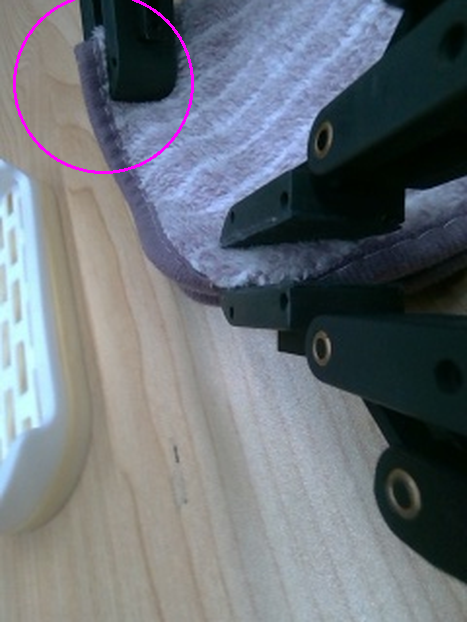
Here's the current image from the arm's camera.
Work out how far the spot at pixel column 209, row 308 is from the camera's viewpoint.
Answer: Somewhere near 0.132 m.
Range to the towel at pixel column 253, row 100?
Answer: The depth is 0.132 m.
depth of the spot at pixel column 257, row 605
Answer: I'd estimate 0.098 m.
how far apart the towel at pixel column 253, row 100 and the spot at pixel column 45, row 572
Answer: Best guess: 0.167 m.
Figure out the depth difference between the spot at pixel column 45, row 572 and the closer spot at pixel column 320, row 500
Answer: 0.039 m.
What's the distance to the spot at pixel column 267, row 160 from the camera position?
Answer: Its depth is about 0.119 m.
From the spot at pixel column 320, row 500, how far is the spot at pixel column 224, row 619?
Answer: Just about 0.038 m.
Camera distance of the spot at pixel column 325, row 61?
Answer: Depth: 0.117 m.
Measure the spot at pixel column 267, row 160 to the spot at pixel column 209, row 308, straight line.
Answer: Roughly 0.047 m.
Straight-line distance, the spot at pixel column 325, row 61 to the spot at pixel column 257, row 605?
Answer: About 0.142 m.
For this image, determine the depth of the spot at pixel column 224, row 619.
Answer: 0.101 m or so.
